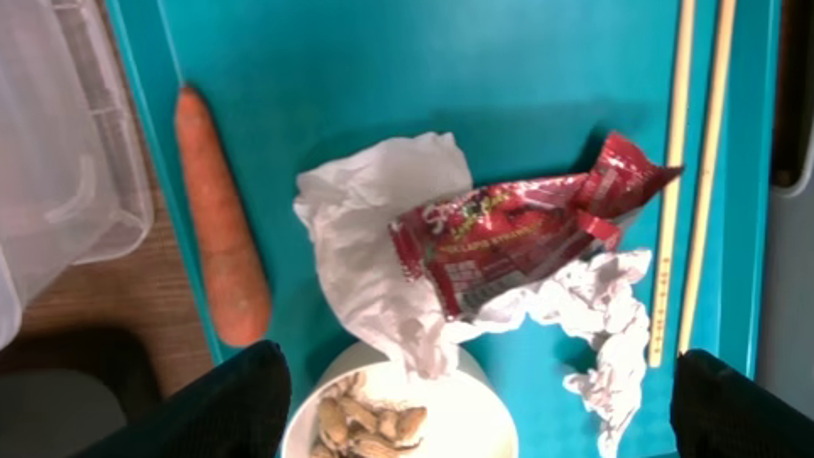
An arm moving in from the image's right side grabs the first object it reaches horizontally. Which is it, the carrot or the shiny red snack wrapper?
The shiny red snack wrapper.
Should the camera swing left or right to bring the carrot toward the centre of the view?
Left.
